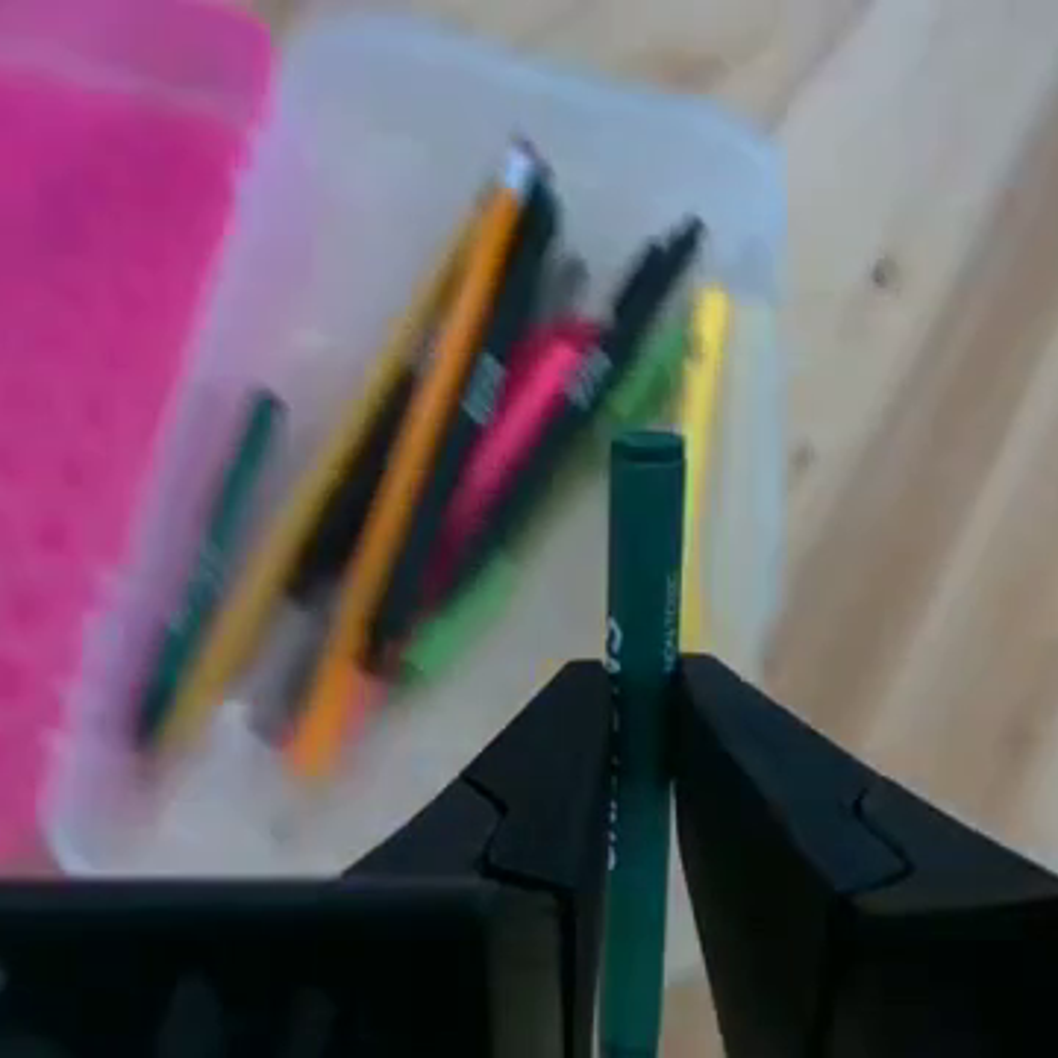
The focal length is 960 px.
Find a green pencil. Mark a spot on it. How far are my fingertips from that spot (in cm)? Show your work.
Where the fingertips would meet: pixel (647, 705), depth ≈ 11.0 cm
Green pencil: pixel (210, 571), depth ≈ 20.9 cm
Ahead = object depth - fingertip depth = 20.9 - 11.0 = 9.9 cm
Right of the fingertips ≈ -8.7 cm
Down from the fingertips ≈ -1.2 cm
Total distance = sqrt(ahead^2 + right^2 + down^2) = sqrt(9.9^2 + (-8.7)^2 + (-1.2)^2) = 13.2 cm
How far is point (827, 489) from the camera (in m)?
0.264
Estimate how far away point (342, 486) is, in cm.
22.4
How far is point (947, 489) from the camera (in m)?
0.272
